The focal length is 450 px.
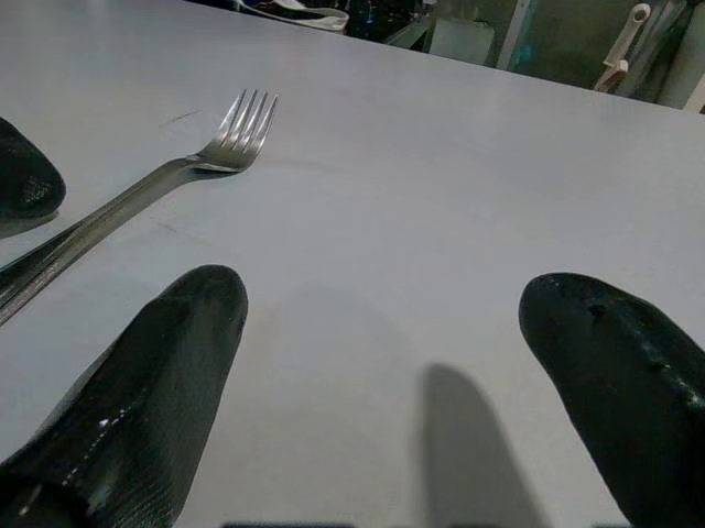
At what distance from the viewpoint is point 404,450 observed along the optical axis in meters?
0.102

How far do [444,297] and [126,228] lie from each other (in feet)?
0.368

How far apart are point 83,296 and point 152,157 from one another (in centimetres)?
9.6

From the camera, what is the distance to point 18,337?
110 mm

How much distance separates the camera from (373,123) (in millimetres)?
289

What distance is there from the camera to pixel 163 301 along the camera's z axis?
79 millimetres

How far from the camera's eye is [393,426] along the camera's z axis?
10.7cm

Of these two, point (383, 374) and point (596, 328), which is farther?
point (383, 374)

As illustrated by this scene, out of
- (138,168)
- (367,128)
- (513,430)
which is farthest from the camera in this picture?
(367,128)

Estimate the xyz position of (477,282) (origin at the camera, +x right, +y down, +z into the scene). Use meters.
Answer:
(0.045, 0.008, 0.160)

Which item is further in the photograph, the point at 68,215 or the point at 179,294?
the point at 68,215

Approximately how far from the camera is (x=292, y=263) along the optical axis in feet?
0.498

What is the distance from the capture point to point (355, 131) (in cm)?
27.0

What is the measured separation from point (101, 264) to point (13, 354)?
3.7cm

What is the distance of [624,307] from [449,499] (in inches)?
2.11

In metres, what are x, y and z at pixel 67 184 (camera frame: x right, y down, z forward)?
(-0.110, -0.030, 0.169)

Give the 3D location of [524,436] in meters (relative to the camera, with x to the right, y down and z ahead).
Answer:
(0.043, 0.043, 0.109)

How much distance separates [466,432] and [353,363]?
0.034 meters

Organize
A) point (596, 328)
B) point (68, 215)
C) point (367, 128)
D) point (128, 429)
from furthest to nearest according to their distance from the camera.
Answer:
point (367, 128) > point (68, 215) > point (596, 328) > point (128, 429)

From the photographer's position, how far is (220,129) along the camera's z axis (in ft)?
0.726

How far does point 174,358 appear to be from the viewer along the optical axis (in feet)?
0.218

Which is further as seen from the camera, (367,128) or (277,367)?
(367,128)
